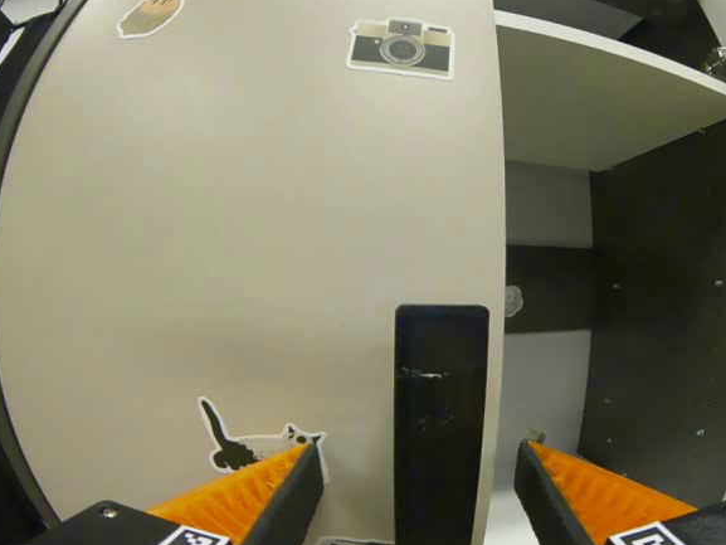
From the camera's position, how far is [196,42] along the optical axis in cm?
16.0

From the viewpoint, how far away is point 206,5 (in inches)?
6.37

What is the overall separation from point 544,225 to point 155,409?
47.1 centimetres

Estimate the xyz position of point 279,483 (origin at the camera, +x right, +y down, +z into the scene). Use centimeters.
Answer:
(-3.1, 8.1, 11.8)

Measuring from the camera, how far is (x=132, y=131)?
0.15 meters

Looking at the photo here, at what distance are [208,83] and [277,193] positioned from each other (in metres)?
0.07

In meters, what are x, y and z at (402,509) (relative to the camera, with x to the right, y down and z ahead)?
(0.011, 0.099, 0.124)

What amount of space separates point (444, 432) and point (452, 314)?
0.05 metres

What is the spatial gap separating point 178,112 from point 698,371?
447 mm

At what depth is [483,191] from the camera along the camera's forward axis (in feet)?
0.54

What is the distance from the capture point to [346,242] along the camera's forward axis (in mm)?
160

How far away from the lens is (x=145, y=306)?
0.15 m

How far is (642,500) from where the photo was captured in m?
0.08

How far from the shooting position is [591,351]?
0.46 m

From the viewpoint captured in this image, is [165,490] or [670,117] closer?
[165,490]

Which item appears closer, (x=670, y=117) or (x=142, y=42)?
(x=142, y=42)

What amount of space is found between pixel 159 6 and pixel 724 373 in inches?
20.11

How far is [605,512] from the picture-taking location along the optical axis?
7.7 cm

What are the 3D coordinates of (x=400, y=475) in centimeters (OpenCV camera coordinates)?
(1.1, 8.1, 12.5)

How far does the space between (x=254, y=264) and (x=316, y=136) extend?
0.07 m
